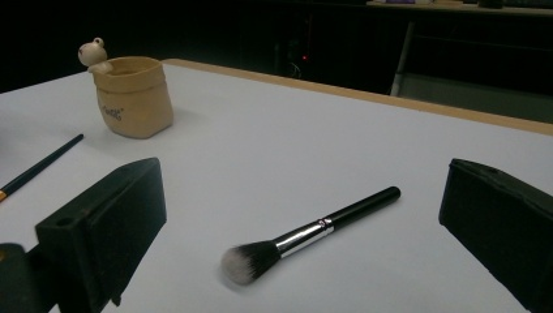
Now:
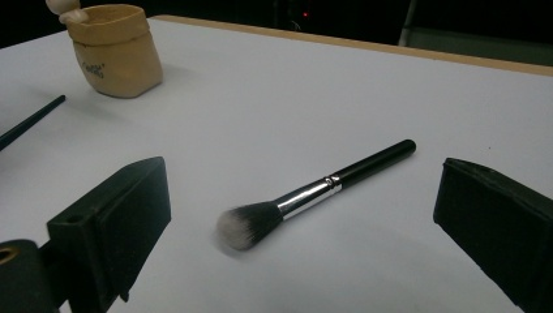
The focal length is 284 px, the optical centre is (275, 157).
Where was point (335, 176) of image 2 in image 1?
[328, 219]
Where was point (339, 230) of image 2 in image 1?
[331, 268]
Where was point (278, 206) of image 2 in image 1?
[276, 245]
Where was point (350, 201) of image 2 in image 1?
[341, 242]
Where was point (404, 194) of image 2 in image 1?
[390, 237]
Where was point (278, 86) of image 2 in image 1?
[278, 132]
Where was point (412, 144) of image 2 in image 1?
[397, 190]
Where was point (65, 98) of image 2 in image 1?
[83, 137]
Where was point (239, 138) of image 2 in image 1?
[242, 180]
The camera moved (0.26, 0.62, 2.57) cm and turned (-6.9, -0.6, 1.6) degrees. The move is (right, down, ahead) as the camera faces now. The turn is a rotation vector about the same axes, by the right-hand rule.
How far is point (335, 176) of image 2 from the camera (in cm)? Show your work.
Match in image 1: (328, 219)
Lens distortion: small
Without the rotation = (328, 219) rotated by (6.9, 0.6, -1.6) degrees = (331, 183)
Parallax in y = 183 - 176 = 7 px, too small to triangulate
Depth ≈ 18.1 cm
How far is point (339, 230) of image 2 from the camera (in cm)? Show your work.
Match in image 1: (331, 268)
Lens distortion: small
Without the rotation = (331, 268) rotated by (6.9, 0.6, -1.6) degrees = (334, 229)
Parallax in x = 334 - 339 = -5 px, too small to triangulate
Depth ≈ 16.5 cm
